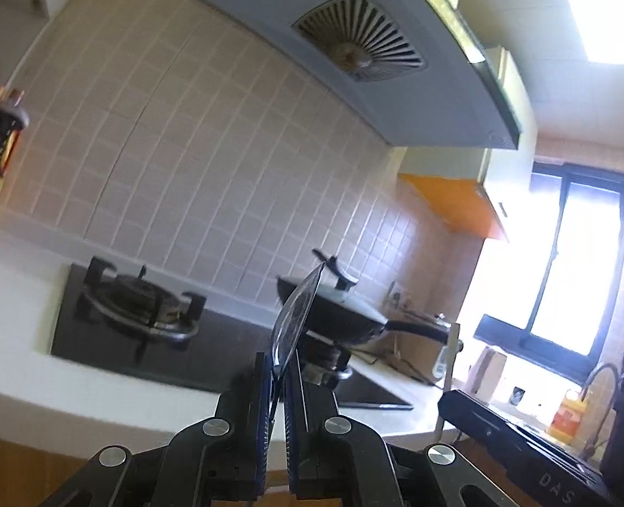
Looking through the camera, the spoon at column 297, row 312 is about 0.14 meters away.
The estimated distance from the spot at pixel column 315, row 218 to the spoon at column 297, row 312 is 0.92 meters.
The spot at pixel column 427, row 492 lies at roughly 0.06 meters from the camera.
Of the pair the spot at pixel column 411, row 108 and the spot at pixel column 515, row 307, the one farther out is the spot at pixel column 515, row 307.
